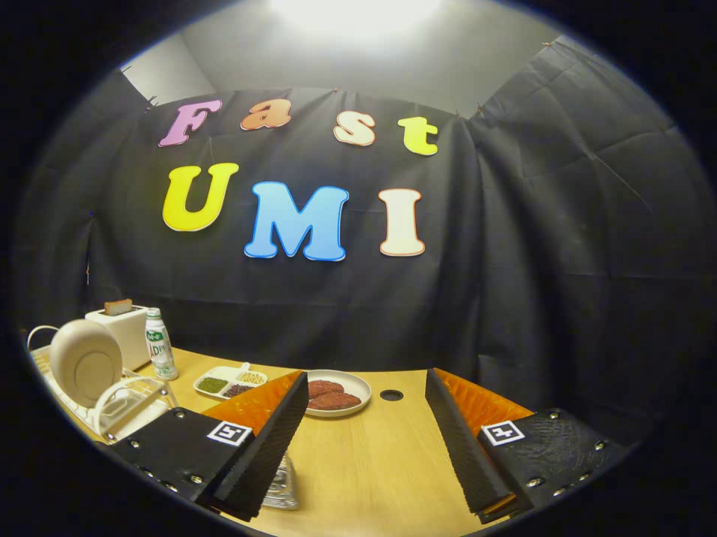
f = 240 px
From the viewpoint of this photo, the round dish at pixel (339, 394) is 45 cm away.
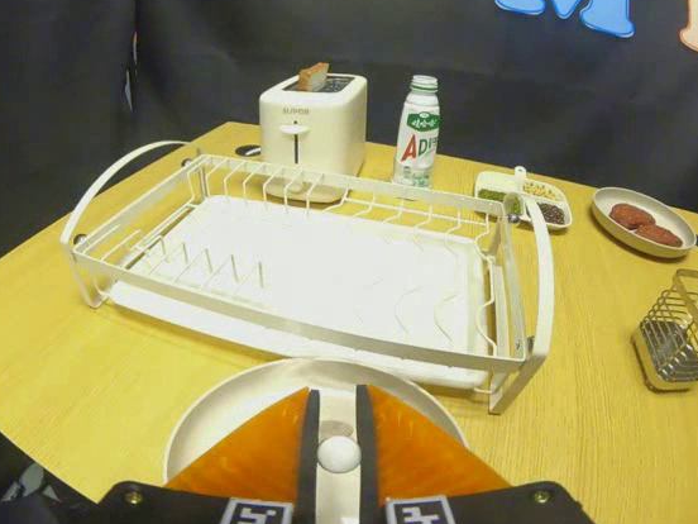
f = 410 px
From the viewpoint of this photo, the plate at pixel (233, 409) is 25 cm away.
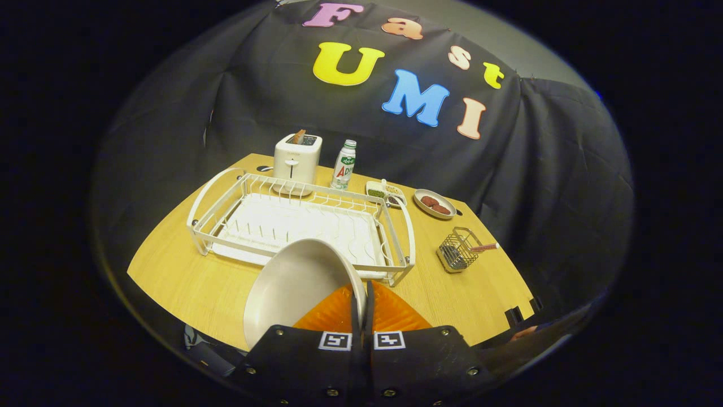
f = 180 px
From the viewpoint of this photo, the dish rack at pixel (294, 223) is 42 cm away.
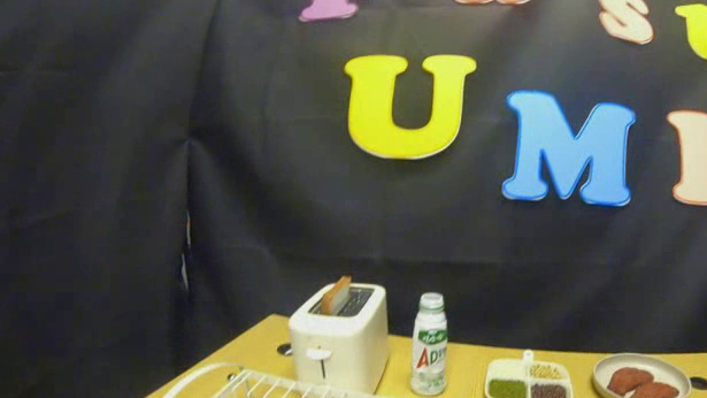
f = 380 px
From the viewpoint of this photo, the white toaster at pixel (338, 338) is 48 cm away.
